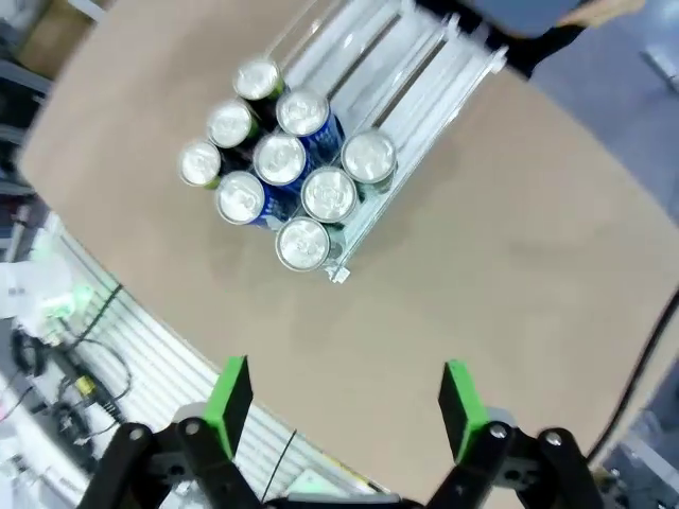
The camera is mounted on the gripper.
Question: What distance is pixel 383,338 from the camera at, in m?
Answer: 0.500 metres

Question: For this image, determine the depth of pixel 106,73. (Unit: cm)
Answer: 53.6 centimetres

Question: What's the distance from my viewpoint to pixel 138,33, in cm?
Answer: 52.3 centimetres

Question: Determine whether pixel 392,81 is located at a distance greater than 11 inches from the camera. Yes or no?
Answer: yes

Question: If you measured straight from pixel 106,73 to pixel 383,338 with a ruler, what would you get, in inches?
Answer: 25.6 inches

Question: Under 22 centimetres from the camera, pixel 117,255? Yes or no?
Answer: no

